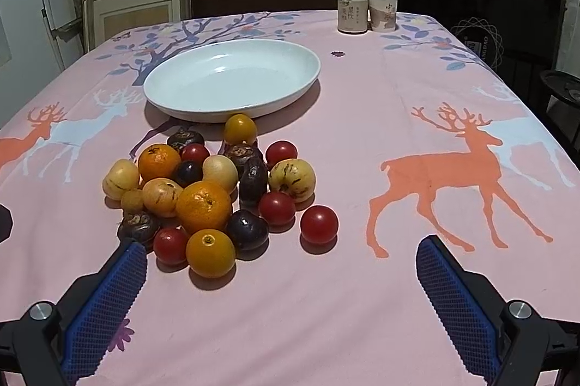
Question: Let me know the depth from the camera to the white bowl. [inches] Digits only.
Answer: 20.0

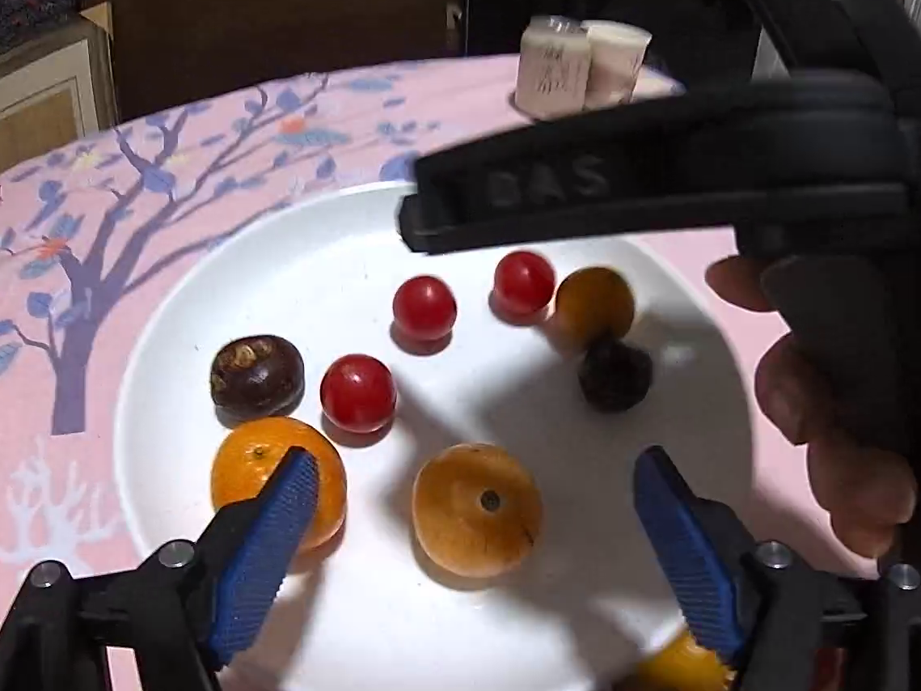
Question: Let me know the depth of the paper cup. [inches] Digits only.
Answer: 15.7

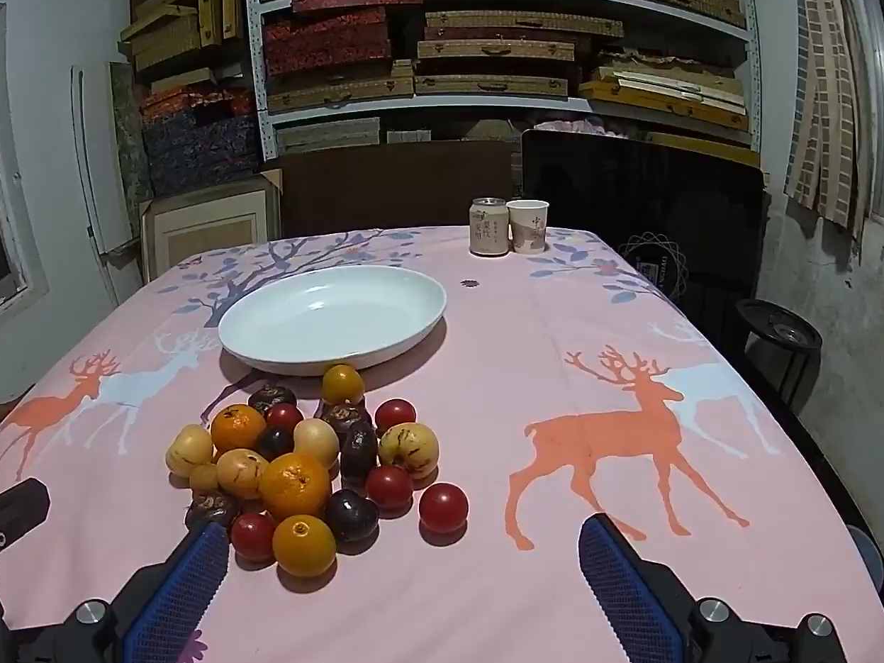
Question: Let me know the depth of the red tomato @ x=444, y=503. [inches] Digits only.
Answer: 10.1

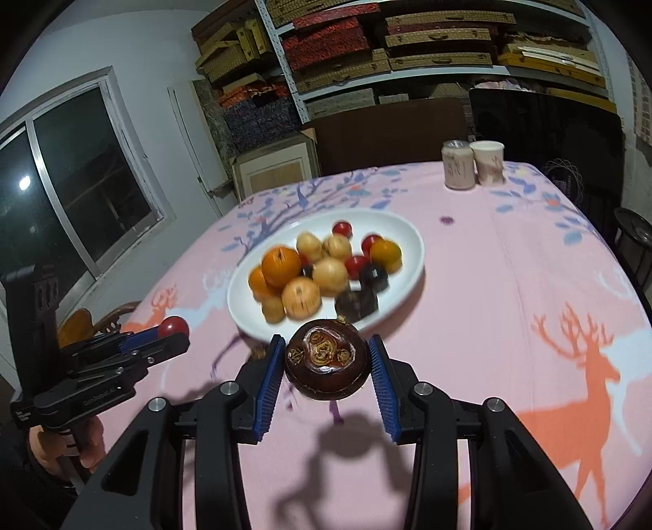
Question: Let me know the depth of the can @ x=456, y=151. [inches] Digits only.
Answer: 15.0

